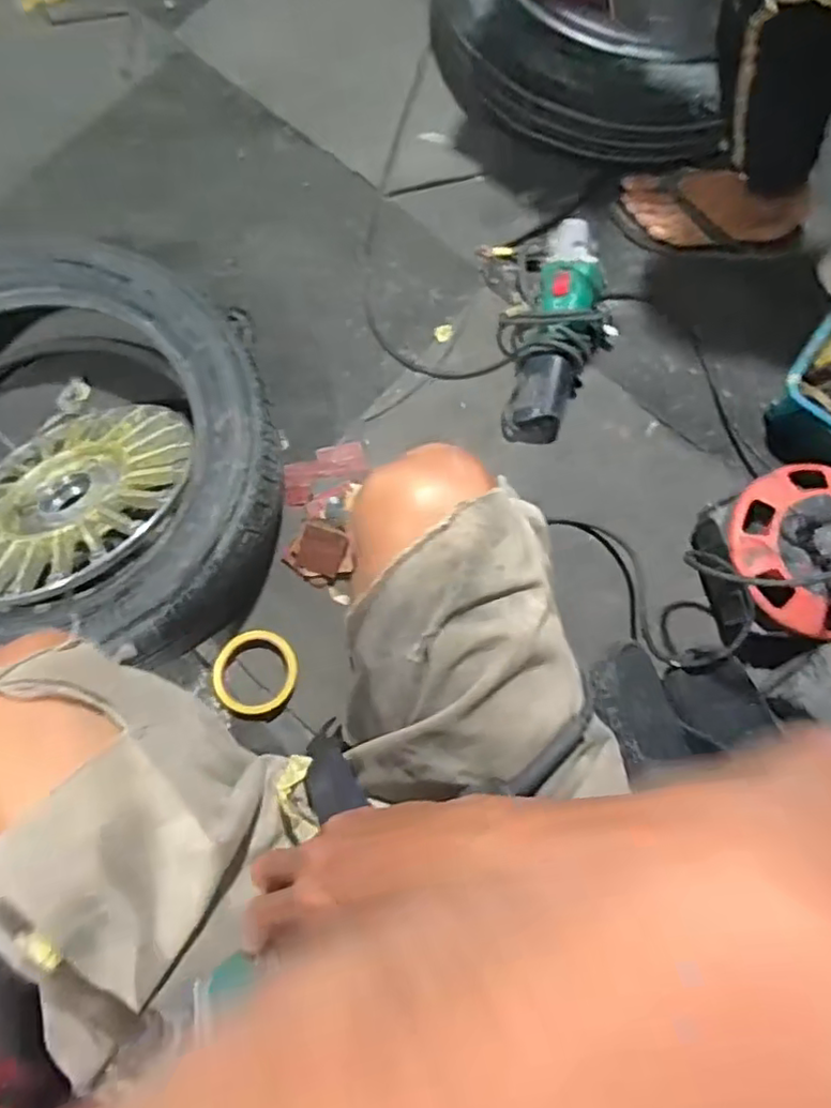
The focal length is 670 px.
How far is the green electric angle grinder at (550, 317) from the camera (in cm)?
86.0
